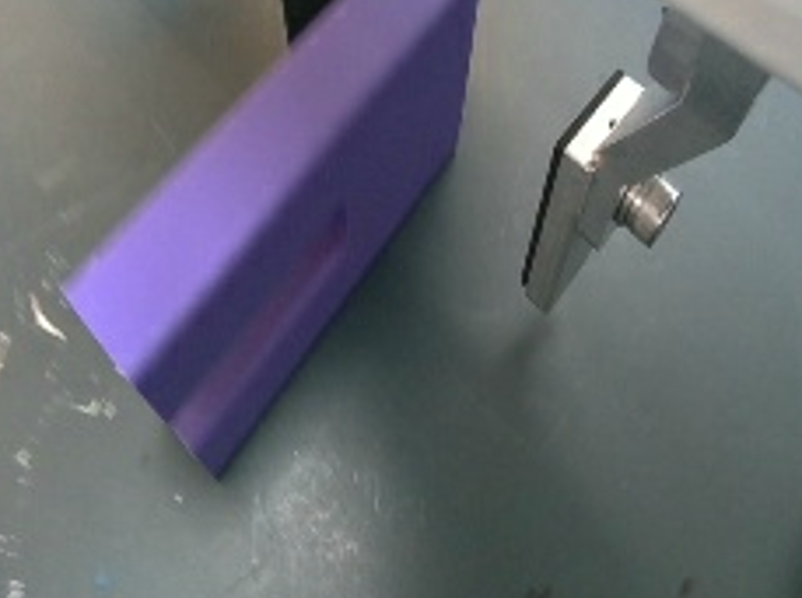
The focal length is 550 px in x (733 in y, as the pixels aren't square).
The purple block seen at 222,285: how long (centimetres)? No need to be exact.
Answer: 10 centimeters
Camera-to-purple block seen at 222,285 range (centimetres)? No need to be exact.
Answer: 10 centimeters
